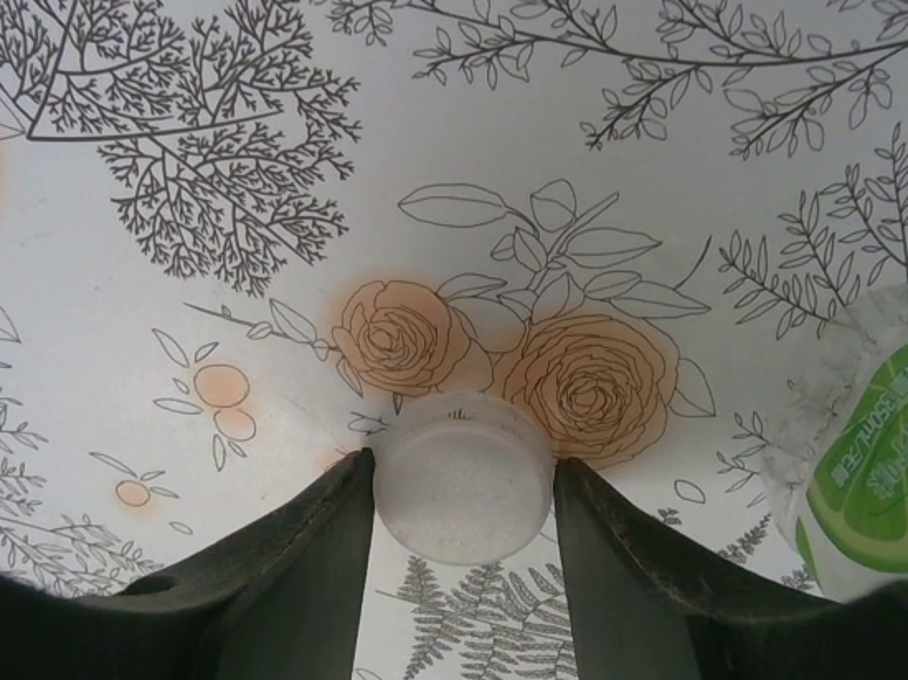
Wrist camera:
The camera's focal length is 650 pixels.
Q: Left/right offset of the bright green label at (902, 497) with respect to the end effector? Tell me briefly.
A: Roughly 2.6 in to the right.
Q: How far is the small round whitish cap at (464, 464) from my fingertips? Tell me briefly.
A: I'd put it at 0.6 in.
